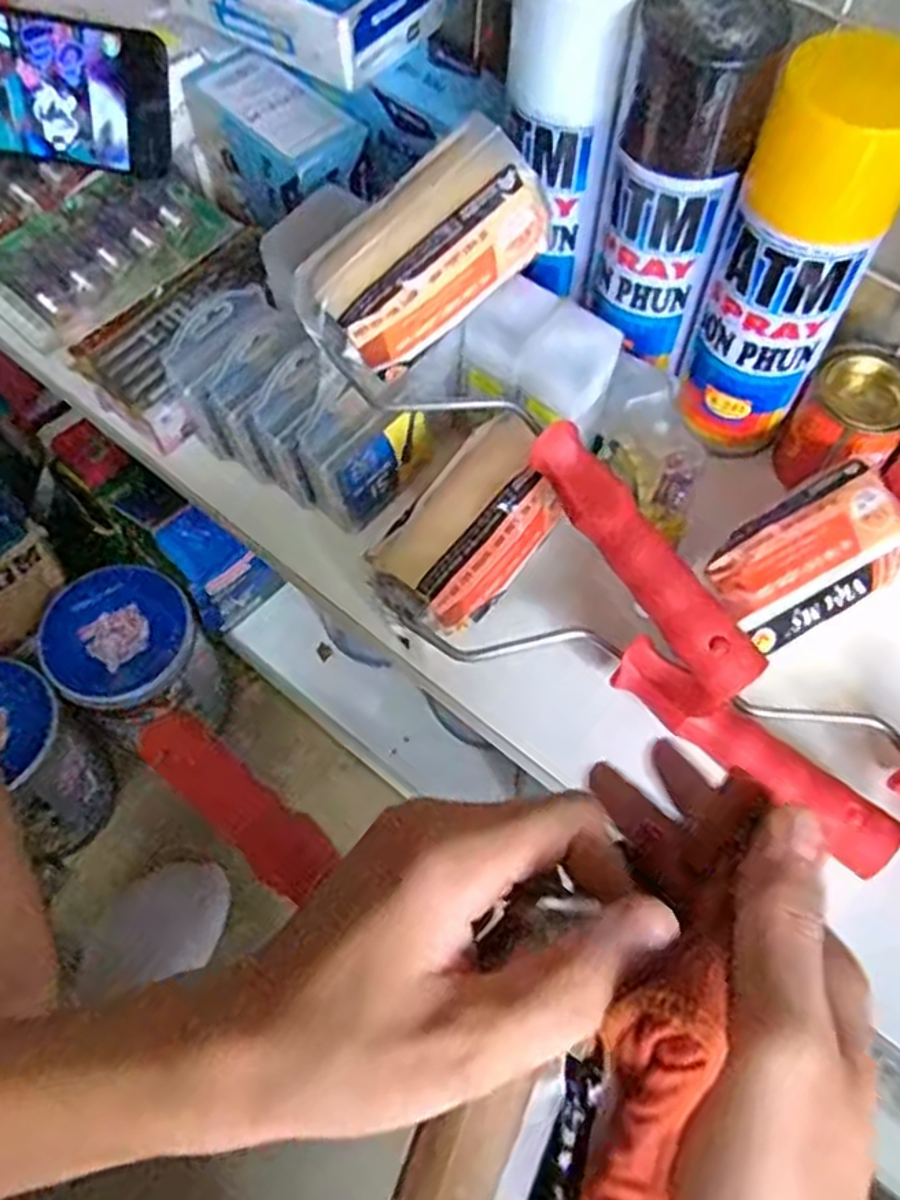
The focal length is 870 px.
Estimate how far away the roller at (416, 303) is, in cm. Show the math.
Endpoints: (370, 205), (764, 663)
Real size ≈ 28.6 cm
Apparent size = sqrt((764 - 370)^2 + (663 - 205)^2) = 604 px
Depth = focal length * real size / apparent size = 870 * 28.6 / 604 = 41.2 cm
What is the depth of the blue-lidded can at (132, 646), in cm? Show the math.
Endpoints: (38, 664), (223, 665)
Real size ≈ 15.3 cm
Apparent size = sqrt((223 - 38)^2 + (665 - 664)^2) = 185 px
Depth = focal length * real size / apparent size = 870 * 15.3 / 185 = 72.0 cm
